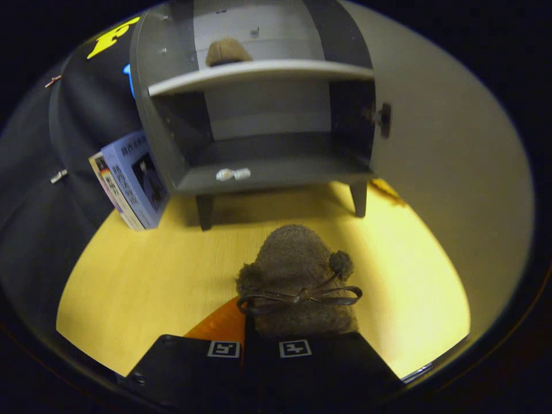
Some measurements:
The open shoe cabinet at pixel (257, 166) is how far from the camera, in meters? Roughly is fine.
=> I'd say 0.33 m.
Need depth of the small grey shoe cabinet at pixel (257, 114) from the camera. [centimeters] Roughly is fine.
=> Approximately 48 cm.
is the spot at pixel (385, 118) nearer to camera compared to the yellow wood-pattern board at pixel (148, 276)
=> yes
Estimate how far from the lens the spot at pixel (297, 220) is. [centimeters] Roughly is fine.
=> Looks like 39 cm.
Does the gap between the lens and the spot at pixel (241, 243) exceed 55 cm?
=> no
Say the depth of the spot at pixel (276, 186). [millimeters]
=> 285 mm from the camera.
